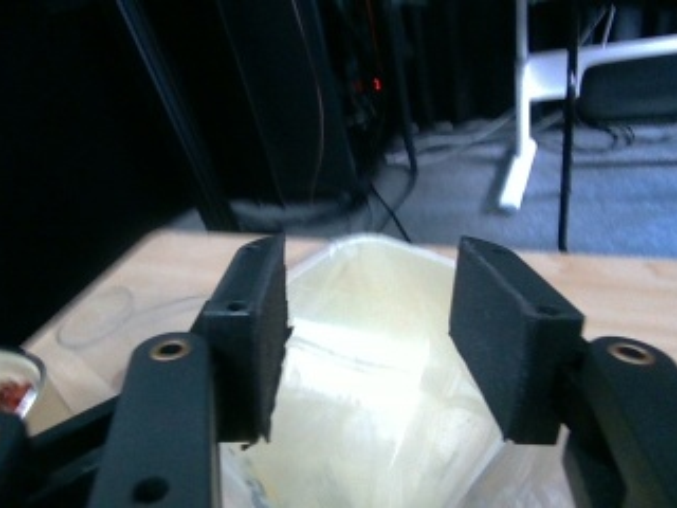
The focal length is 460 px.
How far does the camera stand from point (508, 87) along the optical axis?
2005 millimetres

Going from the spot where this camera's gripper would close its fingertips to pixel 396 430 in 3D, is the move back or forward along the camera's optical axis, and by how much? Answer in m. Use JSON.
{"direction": "forward", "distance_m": 0.226}

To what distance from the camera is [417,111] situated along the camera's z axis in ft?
6.940

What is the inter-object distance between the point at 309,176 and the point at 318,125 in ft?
0.697

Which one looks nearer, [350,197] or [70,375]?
[70,375]

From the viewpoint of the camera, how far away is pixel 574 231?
142.7cm

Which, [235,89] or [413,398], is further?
[235,89]

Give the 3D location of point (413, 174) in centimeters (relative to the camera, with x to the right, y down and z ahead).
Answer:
(31.5, -33.4, 194.6)

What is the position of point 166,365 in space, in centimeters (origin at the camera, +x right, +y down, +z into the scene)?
(-2.4, 1.6, 6.4)

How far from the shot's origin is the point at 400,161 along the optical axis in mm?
2072

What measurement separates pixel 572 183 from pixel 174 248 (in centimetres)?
145.8

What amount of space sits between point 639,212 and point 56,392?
1590 millimetres

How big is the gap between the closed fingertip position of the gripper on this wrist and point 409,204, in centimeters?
169.9

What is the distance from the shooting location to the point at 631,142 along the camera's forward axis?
5.762 feet

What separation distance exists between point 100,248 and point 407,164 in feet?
4.221

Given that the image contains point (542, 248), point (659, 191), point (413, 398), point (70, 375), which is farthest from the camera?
point (659, 191)

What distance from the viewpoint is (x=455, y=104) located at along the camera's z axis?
2114 mm

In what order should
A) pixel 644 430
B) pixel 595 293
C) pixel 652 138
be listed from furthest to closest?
pixel 652 138 > pixel 595 293 > pixel 644 430

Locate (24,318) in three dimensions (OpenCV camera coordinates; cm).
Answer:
(-83.3, 17.1, 118.7)

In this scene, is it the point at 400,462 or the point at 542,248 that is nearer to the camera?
the point at 400,462

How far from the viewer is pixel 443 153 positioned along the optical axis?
2.053m

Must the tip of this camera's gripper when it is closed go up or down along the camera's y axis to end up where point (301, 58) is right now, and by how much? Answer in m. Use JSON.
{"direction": "up", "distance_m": 0.592}

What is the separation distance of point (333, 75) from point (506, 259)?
1.467m

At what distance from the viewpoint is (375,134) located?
75.95 inches

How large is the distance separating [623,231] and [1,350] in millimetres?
1515

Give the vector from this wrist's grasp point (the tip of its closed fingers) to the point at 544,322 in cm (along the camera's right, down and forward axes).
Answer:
(2.6, 0.4, -4.2)

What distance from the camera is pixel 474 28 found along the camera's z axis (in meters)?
1.901
